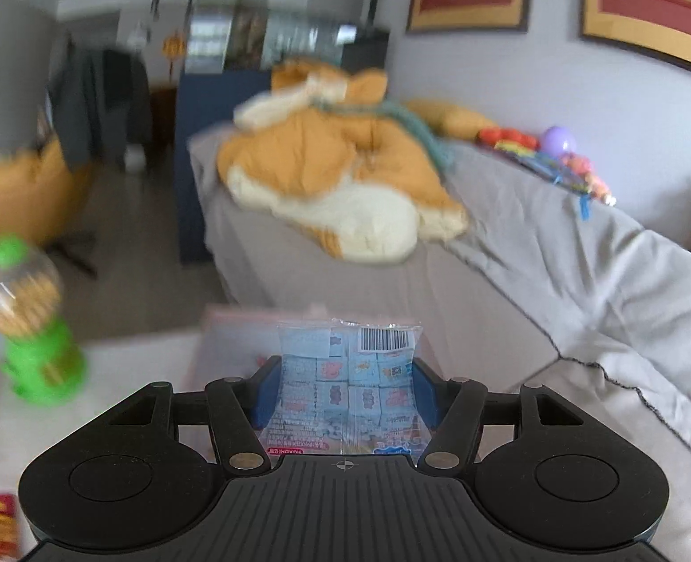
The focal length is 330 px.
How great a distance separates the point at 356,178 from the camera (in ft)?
2.626

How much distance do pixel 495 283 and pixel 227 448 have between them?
76.2 centimetres

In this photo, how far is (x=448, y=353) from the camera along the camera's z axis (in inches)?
20.10

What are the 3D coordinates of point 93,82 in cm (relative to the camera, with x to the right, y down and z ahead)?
(-86.9, -69.0, 73.7)

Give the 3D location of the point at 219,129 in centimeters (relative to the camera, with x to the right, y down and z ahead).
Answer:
(-50.2, -60.4, 115.8)

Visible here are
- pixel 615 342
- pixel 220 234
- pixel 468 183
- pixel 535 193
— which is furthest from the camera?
pixel 220 234

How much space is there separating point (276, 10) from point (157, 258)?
4.378 feet

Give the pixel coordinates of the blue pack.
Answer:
(354, 379)

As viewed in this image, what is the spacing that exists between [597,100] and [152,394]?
1.160m

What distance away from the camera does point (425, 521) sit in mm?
45

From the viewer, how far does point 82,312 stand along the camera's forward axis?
103.9 cm

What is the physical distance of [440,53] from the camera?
3.848 feet

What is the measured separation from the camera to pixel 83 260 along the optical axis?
4.372 ft

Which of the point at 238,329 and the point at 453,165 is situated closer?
the point at 238,329

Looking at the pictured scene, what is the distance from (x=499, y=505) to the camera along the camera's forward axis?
0.148 ft

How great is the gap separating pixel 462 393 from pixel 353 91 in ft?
3.719

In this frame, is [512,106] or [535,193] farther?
[512,106]

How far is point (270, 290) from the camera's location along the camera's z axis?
2.068ft
